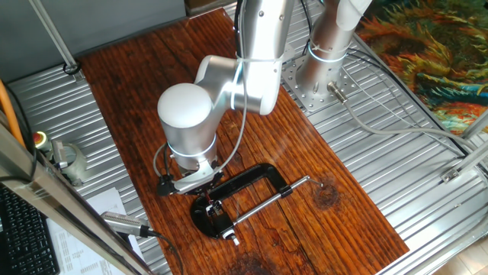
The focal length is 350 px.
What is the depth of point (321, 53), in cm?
109.1
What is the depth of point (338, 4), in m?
0.916
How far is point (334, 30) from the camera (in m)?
1.003
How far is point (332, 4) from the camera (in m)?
0.934
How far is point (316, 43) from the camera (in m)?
1.074
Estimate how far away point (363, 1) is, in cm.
92.8
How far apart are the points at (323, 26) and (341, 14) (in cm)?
8.8
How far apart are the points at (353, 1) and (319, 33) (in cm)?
15.8
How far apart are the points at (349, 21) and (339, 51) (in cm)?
11.9
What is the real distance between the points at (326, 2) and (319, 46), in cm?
15.3
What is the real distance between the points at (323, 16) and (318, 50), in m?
0.114
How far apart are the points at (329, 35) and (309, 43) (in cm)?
10.3
